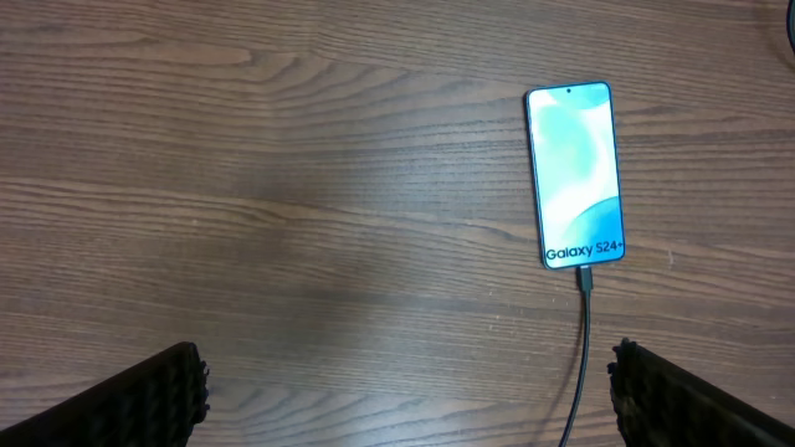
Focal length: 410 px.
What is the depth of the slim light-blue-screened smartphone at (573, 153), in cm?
35.5
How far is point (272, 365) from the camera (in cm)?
34.9
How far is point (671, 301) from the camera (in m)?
0.372
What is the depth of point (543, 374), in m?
0.368
